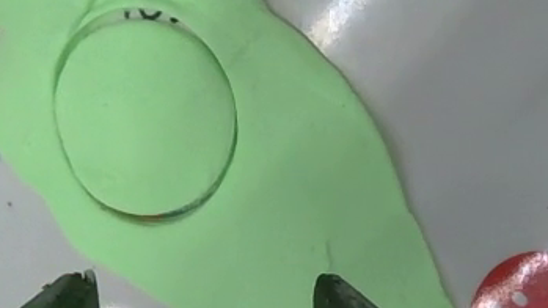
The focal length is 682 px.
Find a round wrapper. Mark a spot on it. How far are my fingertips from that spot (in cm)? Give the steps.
Where the fingertips would meet: pixel (201, 287), depth ≈ 14.9 cm
Round wrapper: pixel (145, 118), depth ≈ 22.0 cm
Ahead = object depth - fingertip depth = 22.0 - 14.9 = 7.1 cm
Right of the fingertips ≈ -2.0 cm
Down from the fingertips ≈ -4.5 cm
Total distance = sqrt(ahead^2 + right^2 + down^2) = sqrt(7.1^2 + (-2.0)^2 + (-4.5)^2) = 8.6 cm
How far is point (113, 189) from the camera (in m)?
0.23
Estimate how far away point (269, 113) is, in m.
0.20
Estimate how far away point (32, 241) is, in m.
0.26
